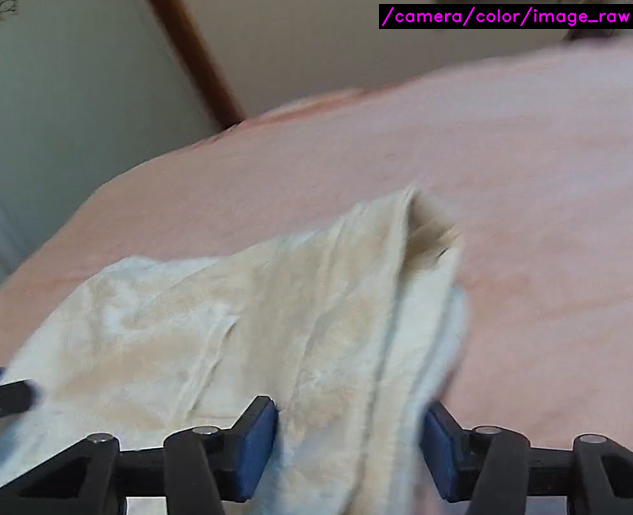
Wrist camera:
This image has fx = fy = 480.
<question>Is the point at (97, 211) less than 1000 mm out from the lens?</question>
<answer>yes</answer>
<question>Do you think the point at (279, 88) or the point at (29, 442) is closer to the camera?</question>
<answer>The point at (29, 442), by the look of it.</answer>
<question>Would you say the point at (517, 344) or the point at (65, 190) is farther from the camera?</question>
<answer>That's the point at (65, 190).</answer>
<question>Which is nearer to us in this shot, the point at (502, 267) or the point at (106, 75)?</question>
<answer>That's the point at (502, 267).</answer>
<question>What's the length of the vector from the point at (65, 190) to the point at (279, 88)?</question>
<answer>Approximately 767 mm.</answer>
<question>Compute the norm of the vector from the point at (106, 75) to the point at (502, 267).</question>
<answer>The distance is about 1351 mm.</answer>
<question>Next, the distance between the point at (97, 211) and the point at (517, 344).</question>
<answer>About 581 mm, straight-line.</answer>
